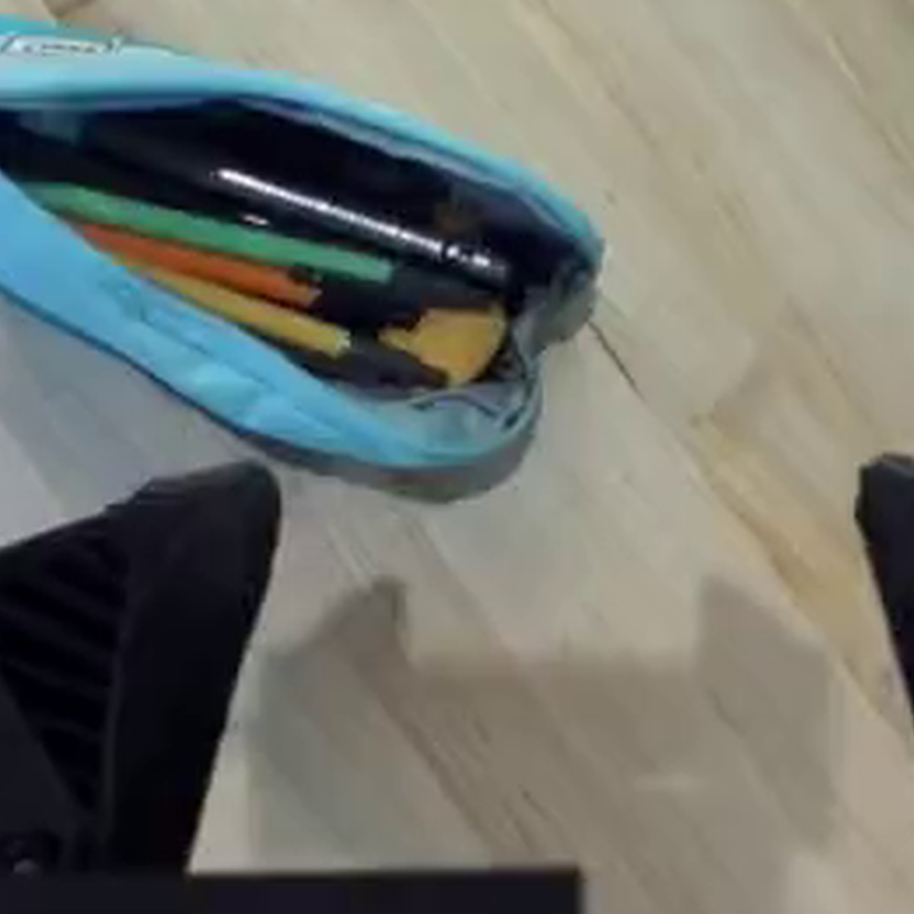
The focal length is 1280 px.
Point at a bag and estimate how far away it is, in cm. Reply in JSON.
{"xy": [5, 64], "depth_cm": 37.7}
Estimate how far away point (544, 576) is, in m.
0.442
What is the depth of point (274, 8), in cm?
46.1
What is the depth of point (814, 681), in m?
0.449
